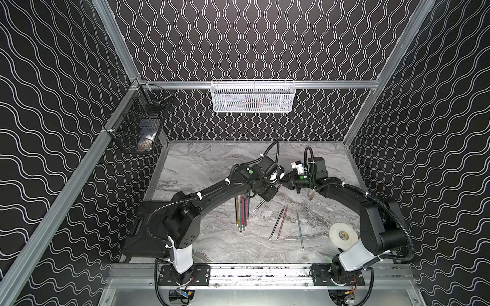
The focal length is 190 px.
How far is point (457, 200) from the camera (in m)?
0.588
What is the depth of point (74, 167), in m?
0.606
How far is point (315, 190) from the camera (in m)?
0.719
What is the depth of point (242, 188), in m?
0.570
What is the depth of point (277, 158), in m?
0.752
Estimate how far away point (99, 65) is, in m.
0.712
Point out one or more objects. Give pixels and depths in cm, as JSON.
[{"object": "red pencil", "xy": [287, 207], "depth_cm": 94.9}, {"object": "white tape roll", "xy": [342, 234], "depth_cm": 86.3}, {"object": "aluminium front rail", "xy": [137, 277], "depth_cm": 77.8}]
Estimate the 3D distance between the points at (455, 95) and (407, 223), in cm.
49.3
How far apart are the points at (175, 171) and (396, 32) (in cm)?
122.9
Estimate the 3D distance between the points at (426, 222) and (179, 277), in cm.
90.2
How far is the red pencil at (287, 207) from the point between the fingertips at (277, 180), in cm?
16.6
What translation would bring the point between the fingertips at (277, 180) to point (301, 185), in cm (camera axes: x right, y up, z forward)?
9.0, -0.9, -8.7
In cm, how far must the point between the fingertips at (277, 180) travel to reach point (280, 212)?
16.6
